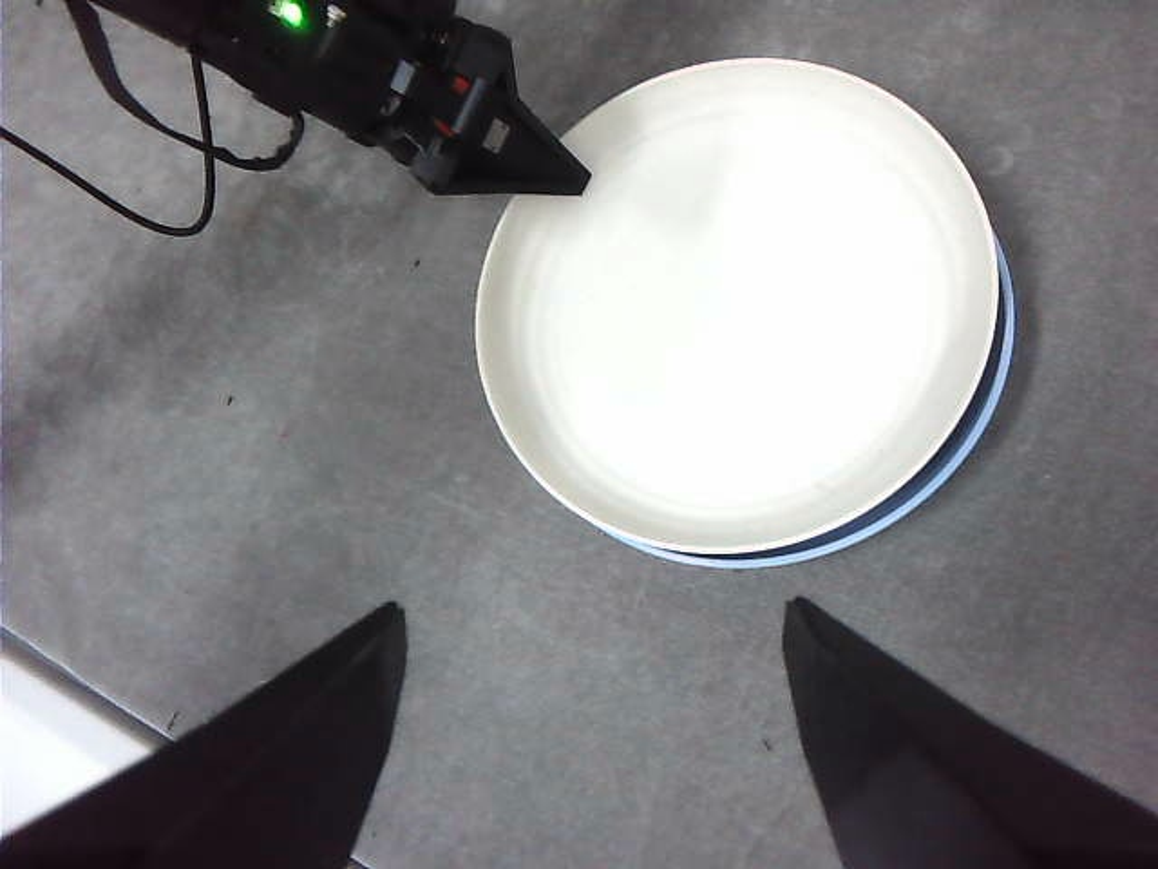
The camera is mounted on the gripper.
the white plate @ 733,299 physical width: 21 centimetres
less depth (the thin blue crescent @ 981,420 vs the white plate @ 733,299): the thin blue crescent
